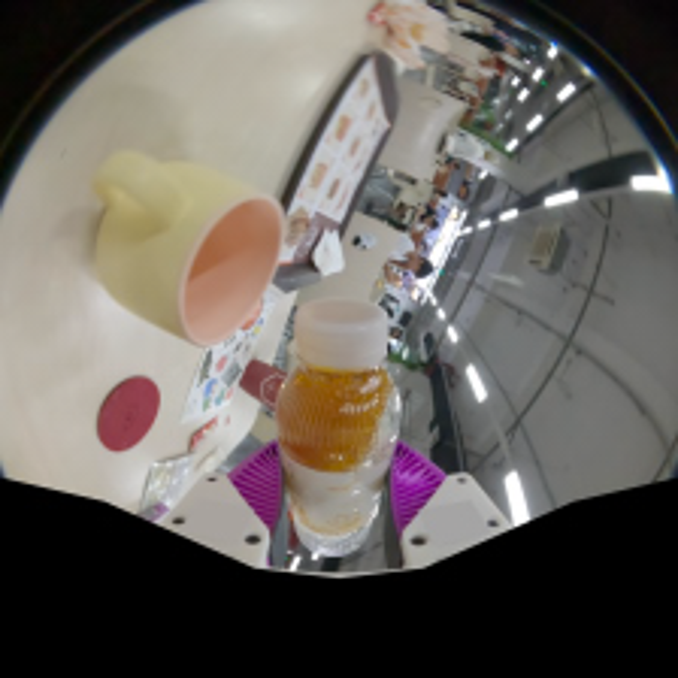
Quick one: depth of point (516, 155)?

Roughly 437.3 cm.

Which of point (210, 192) and point (510, 361) is the camera farther from?

Point (510, 361).

What's the range from the camera to point (243, 519)?

Roughly 6.9 cm.

Please tell me the depth of point (328, 222) as seen from the camera.

Roughly 45.2 cm.

How far into the scene is point (534, 328), counting from the camera?

Roughly 371.9 cm.

How far is point (510, 361) from point (146, 273)?

Roughly 523.5 cm.

What's the depth of point (146, 273) in this frame?

Roughly 8.9 cm.

